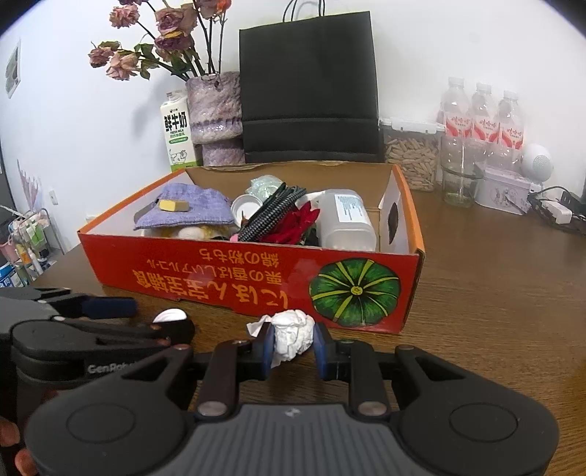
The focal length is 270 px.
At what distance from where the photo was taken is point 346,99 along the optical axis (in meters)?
0.393

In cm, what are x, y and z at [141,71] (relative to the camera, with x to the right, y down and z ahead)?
(-32.0, -40.6, 39.6)

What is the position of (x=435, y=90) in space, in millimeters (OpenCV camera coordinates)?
(287, -353, 413)

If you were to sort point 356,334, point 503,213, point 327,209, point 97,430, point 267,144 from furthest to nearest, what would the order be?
1. point 267,144
2. point 503,213
3. point 327,209
4. point 356,334
5. point 97,430

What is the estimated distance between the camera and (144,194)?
327 mm

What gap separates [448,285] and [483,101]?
1.403 ft

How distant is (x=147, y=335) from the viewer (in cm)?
13.8

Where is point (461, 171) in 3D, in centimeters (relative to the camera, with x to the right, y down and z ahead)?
(28.9, -16.0, 38.6)

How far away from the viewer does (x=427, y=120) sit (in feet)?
1.500

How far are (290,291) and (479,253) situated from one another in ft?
0.790

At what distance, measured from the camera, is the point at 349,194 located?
0.806 ft

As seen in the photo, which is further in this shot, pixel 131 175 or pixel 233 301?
pixel 131 175

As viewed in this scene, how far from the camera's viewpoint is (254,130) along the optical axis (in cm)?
47.9

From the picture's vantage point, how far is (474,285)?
0.225m

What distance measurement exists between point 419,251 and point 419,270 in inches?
0.47

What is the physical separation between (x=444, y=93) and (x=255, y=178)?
42.4 cm

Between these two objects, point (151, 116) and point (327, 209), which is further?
point (151, 116)

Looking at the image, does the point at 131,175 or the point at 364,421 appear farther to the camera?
the point at 131,175

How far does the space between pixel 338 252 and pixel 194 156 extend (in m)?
0.551

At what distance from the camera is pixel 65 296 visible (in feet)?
0.496

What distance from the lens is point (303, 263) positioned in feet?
0.558

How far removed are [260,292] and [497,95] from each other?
593 millimetres

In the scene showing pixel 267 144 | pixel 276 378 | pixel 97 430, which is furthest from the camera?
pixel 267 144
